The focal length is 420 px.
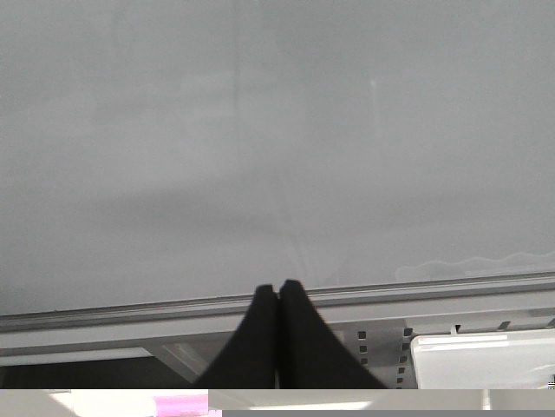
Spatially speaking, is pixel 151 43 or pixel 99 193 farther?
pixel 99 193

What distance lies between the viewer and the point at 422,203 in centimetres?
24.2

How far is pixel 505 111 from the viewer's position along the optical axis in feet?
0.675

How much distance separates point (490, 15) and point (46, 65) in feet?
0.607

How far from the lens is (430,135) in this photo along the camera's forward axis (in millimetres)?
213

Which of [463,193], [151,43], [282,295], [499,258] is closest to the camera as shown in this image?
[282,295]

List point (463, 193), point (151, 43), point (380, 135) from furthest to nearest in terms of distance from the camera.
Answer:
point (463, 193), point (380, 135), point (151, 43)

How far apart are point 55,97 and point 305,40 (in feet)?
0.366

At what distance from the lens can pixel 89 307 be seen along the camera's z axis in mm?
322

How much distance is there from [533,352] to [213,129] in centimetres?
34.7

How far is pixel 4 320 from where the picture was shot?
329 mm

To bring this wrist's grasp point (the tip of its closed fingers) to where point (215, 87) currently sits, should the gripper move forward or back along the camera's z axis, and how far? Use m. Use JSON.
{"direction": "forward", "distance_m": 0.072}

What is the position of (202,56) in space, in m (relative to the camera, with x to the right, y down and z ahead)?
(-0.033, -0.059, 0.178)

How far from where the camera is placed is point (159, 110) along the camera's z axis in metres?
0.196

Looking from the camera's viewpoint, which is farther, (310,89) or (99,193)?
(99,193)

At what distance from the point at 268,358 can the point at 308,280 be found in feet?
0.744

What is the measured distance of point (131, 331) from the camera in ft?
1.151

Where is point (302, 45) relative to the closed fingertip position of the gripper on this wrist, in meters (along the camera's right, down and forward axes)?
(0.008, -0.095, 0.059)

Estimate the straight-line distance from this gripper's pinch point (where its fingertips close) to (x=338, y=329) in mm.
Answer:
257

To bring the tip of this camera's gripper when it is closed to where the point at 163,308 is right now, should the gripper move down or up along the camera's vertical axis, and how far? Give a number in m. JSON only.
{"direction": "down", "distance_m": 0.049}

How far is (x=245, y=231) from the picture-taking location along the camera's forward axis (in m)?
0.254

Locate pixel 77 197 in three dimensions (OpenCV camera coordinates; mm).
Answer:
(-109, -1, 230)

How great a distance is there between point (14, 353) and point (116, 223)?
0.245 m

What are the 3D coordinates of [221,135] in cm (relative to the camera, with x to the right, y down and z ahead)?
(-2.9, -3.1, 20.7)

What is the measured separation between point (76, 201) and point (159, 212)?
0.043m

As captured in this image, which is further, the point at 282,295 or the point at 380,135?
the point at 380,135

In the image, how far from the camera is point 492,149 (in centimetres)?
21.9
